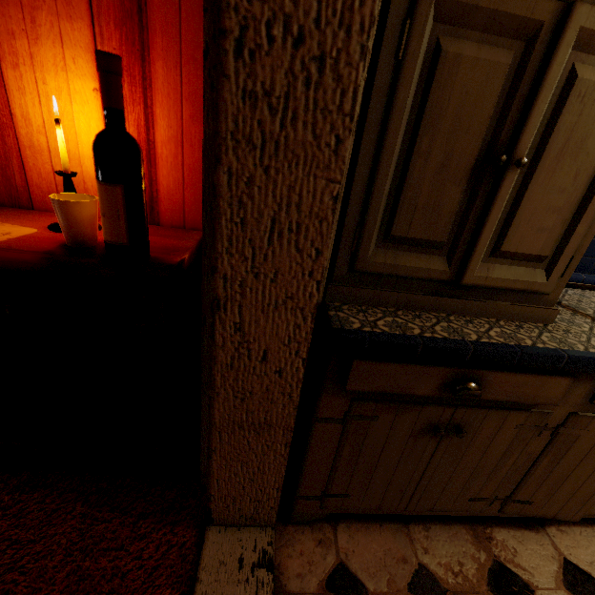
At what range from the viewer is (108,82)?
0.68 meters

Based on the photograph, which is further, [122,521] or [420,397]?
[122,521]

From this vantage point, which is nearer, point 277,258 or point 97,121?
point 277,258

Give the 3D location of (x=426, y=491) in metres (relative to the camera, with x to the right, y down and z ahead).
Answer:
(0.43, 0.65, 1.02)

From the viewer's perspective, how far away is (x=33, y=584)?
0.84 m

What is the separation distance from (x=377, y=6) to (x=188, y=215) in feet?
2.94

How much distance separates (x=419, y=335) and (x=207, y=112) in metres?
0.68

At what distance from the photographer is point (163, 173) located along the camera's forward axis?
1144 mm

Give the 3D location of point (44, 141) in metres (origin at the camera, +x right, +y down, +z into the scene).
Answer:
(-0.89, -0.55, 1.08)

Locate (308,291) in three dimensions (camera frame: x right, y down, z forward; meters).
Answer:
(0.02, -0.01, 0.64)

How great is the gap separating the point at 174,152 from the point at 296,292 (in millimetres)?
830

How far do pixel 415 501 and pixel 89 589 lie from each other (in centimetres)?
101

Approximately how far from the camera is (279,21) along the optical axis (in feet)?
1.47

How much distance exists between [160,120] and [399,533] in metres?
1.69

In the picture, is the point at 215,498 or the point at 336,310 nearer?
the point at 336,310

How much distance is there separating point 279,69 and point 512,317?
34.9 inches

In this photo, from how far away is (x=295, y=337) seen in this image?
0.69 metres

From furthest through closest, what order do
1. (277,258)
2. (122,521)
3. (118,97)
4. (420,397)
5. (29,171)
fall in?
(29,171), (122,521), (420,397), (118,97), (277,258)

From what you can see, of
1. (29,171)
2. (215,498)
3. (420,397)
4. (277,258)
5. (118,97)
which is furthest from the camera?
(29,171)

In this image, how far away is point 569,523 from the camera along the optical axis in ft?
3.97

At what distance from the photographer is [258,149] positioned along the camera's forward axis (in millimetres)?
519

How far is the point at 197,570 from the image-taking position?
3.00ft

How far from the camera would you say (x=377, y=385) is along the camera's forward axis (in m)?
0.77
